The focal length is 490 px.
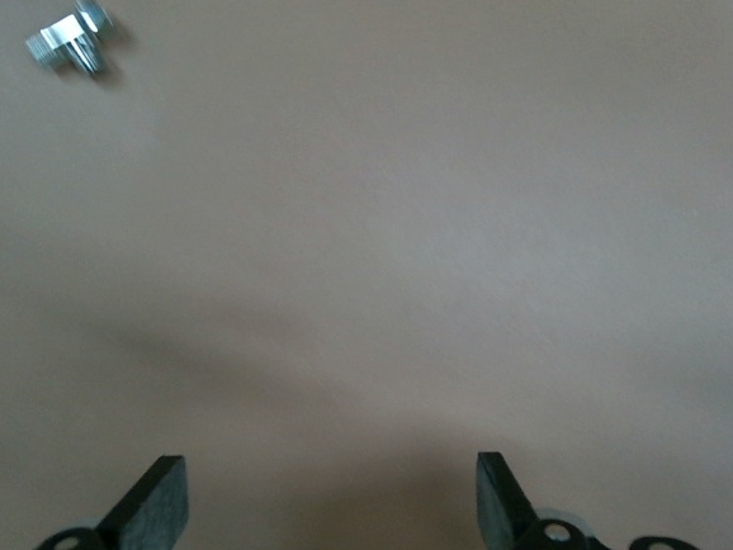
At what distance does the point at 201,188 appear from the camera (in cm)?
36.7

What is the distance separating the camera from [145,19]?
356 mm

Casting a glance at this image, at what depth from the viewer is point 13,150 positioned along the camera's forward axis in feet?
1.156

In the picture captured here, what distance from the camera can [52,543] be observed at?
102 millimetres

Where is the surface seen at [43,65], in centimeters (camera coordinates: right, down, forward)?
(-23.2, -15.1, 35.1)

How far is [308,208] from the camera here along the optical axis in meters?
0.375

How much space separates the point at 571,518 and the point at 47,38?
0.540 m

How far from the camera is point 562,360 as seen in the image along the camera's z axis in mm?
400

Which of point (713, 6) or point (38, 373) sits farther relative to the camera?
point (713, 6)

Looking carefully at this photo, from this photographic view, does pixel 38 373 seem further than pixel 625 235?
No

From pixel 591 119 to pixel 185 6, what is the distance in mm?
322

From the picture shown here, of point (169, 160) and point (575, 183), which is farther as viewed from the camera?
point (575, 183)

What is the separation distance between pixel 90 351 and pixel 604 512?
0.434 meters

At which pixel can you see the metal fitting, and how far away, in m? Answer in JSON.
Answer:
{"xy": [74, 39], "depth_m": 0.337}

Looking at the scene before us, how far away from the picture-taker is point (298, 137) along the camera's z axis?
0.371 metres

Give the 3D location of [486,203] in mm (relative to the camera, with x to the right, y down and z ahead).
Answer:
(94, -56, 388)

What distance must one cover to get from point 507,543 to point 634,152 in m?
0.373

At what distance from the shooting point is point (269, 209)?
37.2cm
